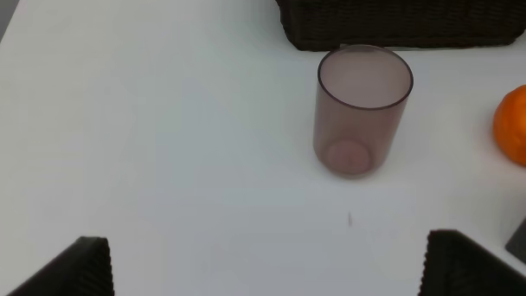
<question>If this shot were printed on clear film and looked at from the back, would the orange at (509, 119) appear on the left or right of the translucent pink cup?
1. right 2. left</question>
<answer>2</answer>
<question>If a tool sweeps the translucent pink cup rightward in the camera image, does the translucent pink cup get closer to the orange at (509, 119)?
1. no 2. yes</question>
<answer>2</answer>
